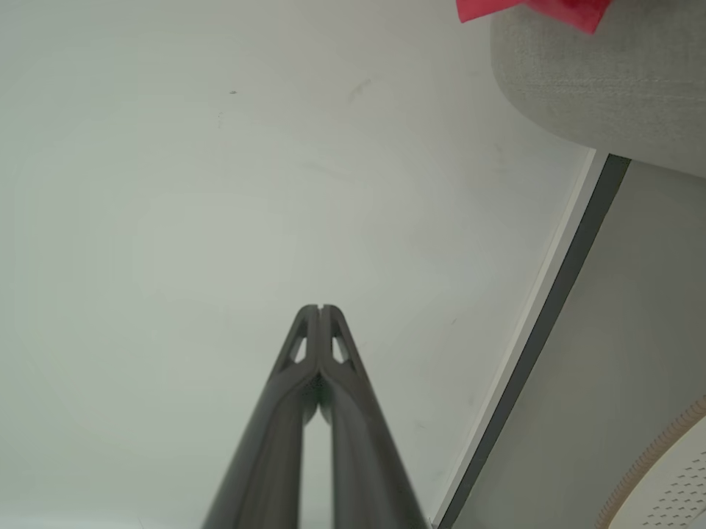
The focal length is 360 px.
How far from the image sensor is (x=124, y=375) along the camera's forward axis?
2.069 feet

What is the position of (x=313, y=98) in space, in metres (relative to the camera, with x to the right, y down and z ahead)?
(-0.057, -0.222, 0.493)

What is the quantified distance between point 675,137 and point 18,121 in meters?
0.69

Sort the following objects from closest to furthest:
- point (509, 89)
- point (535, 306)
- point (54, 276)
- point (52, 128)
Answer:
point (509, 89), point (52, 128), point (54, 276), point (535, 306)

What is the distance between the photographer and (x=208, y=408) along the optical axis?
2.255ft

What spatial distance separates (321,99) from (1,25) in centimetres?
40.3

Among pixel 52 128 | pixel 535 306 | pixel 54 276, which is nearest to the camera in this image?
pixel 52 128

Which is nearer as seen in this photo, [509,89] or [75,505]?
[509,89]

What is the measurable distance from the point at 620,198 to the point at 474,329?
1.035ft

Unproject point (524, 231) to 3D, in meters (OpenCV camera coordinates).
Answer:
(0.280, -0.055, 0.622)

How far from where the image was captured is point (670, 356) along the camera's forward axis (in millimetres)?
491

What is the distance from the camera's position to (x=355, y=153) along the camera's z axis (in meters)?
0.53

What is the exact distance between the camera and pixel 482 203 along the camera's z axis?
1.939ft

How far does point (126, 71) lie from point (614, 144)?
1.766 ft

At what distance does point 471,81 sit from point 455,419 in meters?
0.66

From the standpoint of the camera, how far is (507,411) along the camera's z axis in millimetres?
788

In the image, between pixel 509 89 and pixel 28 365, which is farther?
pixel 28 365

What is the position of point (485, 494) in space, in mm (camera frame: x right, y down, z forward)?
(316, 556, 835)

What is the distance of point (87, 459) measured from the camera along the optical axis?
0.70 metres

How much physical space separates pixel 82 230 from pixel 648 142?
66.7 centimetres

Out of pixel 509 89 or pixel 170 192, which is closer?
pixel 509 89

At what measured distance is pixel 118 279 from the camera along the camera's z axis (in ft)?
1.81

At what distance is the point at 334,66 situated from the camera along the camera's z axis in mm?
482
